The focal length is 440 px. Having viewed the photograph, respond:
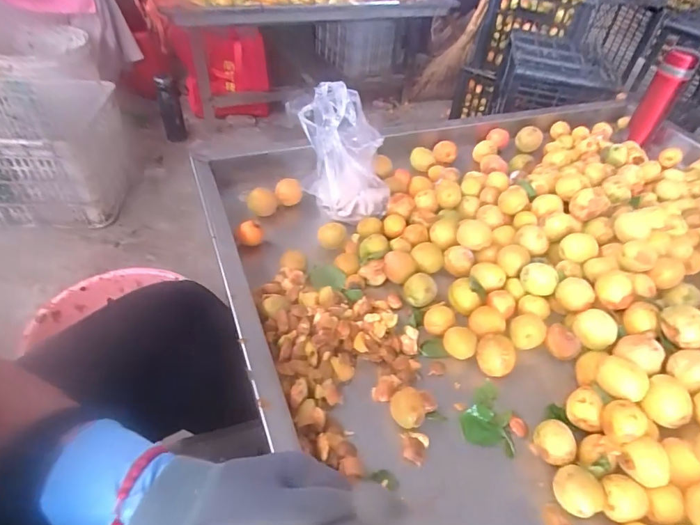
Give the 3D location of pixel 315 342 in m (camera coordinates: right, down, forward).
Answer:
(-0.040, 0.096, 0.521)

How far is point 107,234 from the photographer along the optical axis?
1.278m

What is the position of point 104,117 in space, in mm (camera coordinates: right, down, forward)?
(-767, -455, 1420)

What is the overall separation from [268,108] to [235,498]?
1833 mm

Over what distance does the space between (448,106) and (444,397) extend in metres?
2.171

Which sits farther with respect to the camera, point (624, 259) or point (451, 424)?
point (624, 259)

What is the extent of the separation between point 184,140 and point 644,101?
1.486m

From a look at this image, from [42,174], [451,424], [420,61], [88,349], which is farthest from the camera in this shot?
[420,61]

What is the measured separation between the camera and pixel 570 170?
85.8cm

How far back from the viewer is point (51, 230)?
4.209 ft

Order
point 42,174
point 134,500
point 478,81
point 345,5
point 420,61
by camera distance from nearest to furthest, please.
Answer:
point 134,500 → point 42,174 → point 345,5 → point 478,81 → point 420,61

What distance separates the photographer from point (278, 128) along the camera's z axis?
1788 millimetres

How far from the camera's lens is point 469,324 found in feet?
1.889

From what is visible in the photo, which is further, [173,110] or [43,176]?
[173,110]

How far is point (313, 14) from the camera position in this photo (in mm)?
1620

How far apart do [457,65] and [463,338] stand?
1824mm

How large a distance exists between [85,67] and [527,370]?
1.586m

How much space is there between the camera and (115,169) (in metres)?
1.507

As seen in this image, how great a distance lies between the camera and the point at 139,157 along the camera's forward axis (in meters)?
1.529

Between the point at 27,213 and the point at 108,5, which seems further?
the point at 108,5

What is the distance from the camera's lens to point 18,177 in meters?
1.174

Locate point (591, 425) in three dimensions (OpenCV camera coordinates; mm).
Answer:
(268, 181, 467)

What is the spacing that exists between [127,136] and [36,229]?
46.7cm
